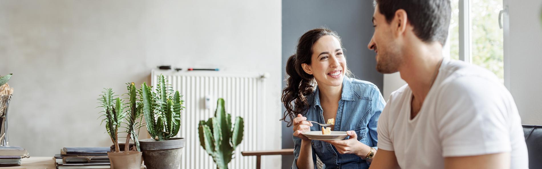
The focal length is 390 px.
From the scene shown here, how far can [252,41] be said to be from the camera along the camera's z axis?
3.22 meters

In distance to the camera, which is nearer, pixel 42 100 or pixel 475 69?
pixel 475 69

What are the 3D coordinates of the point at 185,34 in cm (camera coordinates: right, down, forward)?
(-68, -40, 308)

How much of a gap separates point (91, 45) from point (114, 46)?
158 mm

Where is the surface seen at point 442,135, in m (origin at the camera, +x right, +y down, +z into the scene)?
(0.37, 0.11, 0.84)

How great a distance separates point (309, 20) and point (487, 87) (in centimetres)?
260

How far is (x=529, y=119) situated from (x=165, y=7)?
2514 mm

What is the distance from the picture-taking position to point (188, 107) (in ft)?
9.77

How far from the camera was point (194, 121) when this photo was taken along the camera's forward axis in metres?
3.00

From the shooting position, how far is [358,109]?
5.77 feet

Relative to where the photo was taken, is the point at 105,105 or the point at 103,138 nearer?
the point at 105,105

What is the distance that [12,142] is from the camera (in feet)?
9.20

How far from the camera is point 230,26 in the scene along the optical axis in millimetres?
3174

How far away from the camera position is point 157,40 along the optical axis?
303cm

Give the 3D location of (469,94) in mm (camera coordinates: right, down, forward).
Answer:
(402, 21, 791)

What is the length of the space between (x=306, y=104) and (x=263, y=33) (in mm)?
1485

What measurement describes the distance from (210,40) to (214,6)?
0.28 metres

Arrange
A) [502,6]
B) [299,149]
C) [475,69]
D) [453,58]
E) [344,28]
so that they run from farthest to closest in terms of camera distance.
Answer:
[344,28], [453,58], [502,6], [299,149], [475,69]

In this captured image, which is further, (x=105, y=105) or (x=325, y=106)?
(x=325, y=106)

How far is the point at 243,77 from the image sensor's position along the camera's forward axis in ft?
10.2

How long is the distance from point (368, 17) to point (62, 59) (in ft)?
8.19

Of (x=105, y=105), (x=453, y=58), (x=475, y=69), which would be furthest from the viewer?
(x=453, y=58)

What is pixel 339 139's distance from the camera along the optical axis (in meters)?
1.44
